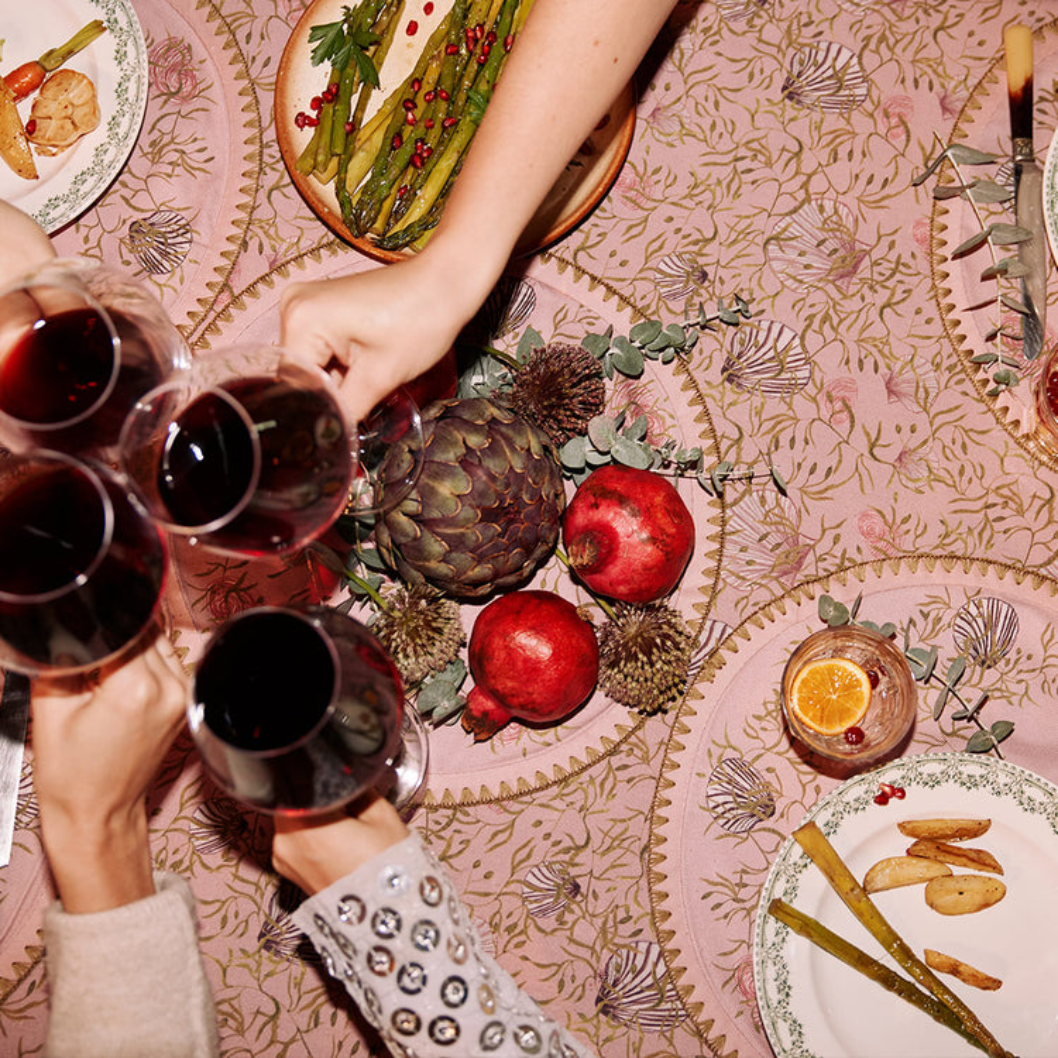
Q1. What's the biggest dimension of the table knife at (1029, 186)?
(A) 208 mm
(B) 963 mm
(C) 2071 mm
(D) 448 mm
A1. A

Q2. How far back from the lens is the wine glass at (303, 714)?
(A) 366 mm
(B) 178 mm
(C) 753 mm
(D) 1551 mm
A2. C

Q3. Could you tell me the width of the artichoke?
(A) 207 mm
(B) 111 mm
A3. B

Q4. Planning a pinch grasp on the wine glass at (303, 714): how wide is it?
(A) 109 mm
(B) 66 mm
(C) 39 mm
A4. A

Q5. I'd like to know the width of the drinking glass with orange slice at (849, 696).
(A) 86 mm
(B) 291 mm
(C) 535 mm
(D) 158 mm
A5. A

